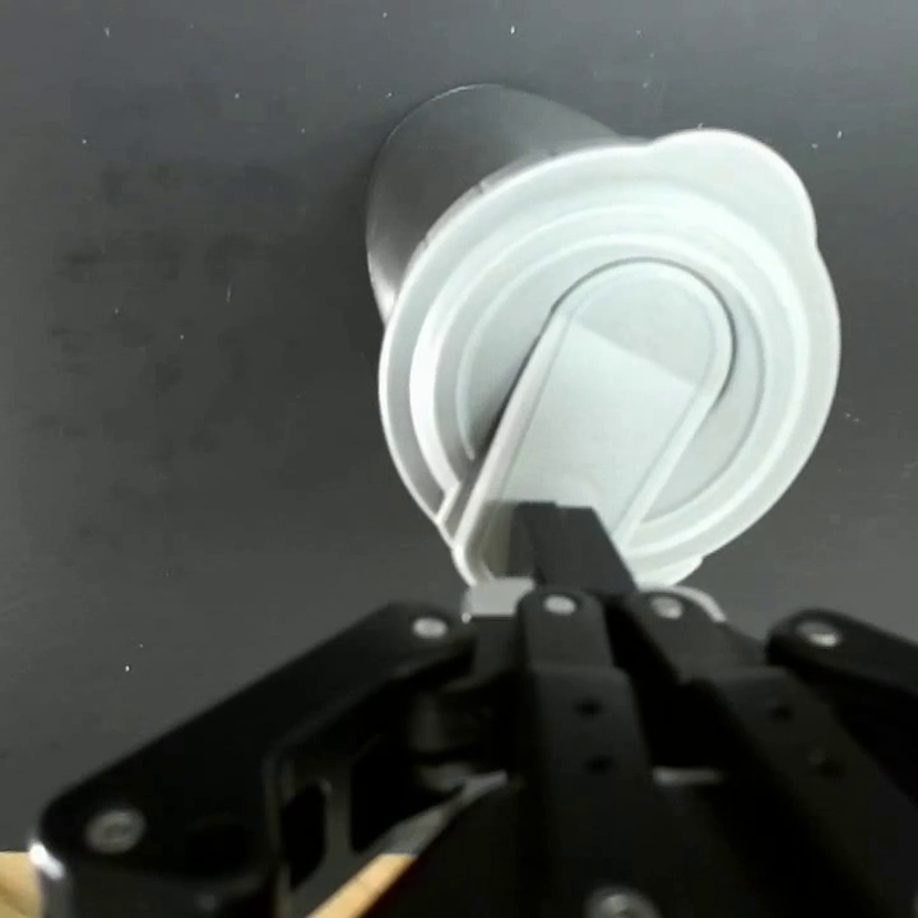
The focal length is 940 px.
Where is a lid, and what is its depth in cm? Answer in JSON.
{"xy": [611, 346], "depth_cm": 17.1}
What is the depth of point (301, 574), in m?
0.468
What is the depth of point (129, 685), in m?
0.493
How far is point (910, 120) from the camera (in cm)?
38.8
